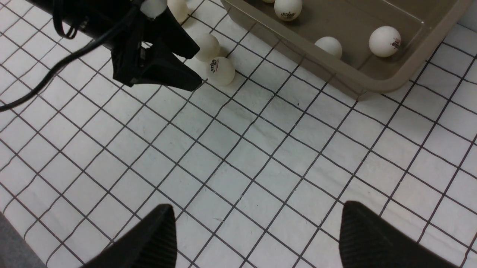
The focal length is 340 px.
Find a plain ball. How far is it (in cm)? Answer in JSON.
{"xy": [385, 38], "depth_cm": 44.5}
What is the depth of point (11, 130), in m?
0.478
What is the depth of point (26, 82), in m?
0.505
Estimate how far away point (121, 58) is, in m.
0.306
